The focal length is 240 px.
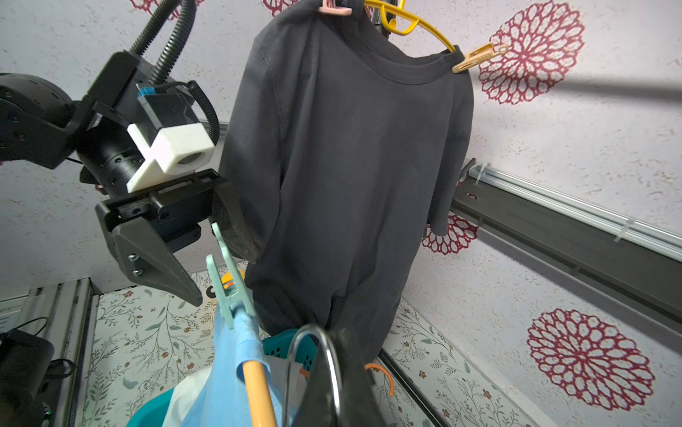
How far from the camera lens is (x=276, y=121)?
11.81 inches

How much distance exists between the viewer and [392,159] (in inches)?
16.44

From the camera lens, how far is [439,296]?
680 mm

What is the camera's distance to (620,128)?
0.393 metres

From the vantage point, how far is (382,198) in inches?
17.89

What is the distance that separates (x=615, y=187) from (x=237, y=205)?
1.967 feet

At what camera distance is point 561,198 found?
0.440 m

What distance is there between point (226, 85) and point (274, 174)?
37.6 centimetres

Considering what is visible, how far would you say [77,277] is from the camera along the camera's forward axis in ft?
1.832

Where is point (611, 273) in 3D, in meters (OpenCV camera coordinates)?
(0.396, 0.087, 0.343)

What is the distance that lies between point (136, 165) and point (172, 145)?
3.91 inches

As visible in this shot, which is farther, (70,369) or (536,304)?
(536,304)

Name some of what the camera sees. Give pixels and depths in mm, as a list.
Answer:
- rack pole (575, 208): 431 mm

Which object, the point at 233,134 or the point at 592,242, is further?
the point at 592,242

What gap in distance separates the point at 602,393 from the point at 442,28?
2.597ft

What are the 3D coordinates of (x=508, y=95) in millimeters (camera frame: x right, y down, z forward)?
(361, -225, 505)

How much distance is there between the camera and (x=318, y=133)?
13.41 inches

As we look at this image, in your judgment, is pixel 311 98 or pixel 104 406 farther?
pixel 104 406
